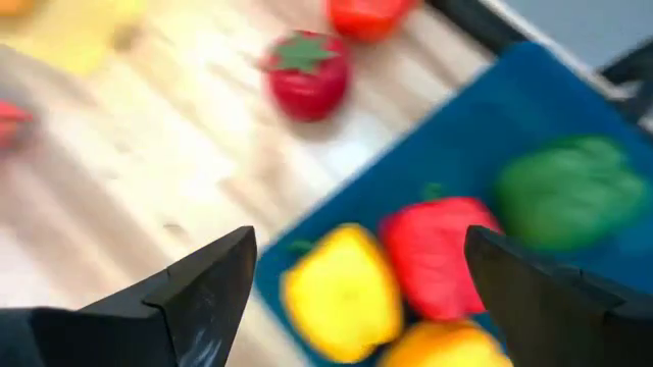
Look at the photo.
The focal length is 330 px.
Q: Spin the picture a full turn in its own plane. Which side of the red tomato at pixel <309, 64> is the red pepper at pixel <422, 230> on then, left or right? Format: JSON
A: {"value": "right"}
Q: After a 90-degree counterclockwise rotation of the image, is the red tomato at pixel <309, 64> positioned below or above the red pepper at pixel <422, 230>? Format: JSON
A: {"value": "below"}
